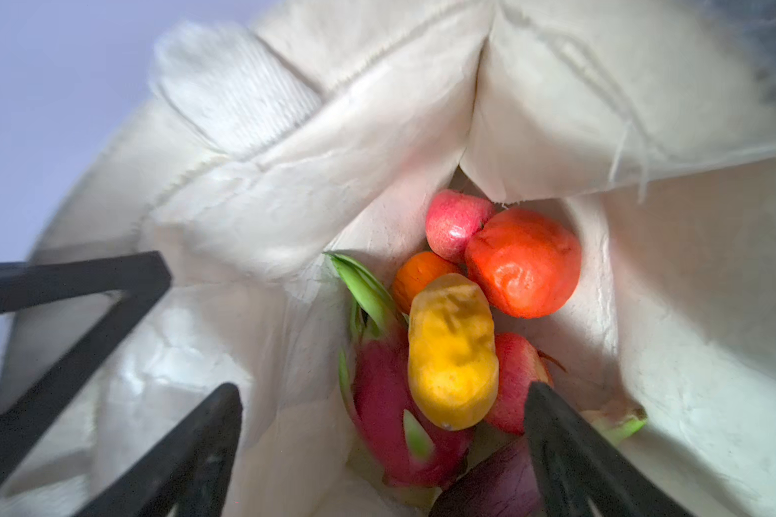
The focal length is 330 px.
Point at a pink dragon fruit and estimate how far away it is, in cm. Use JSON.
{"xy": [385, 419], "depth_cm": 23.7}
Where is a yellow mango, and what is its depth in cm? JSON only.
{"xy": [452, 352], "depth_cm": 19.1}
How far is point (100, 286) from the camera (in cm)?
12.3
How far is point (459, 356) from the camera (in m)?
0.191
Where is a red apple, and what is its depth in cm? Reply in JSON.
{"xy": [454, 226], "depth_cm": 24.8}
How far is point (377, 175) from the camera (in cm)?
16.4
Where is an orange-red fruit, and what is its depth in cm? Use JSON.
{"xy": [521, 262], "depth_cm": 21.1}
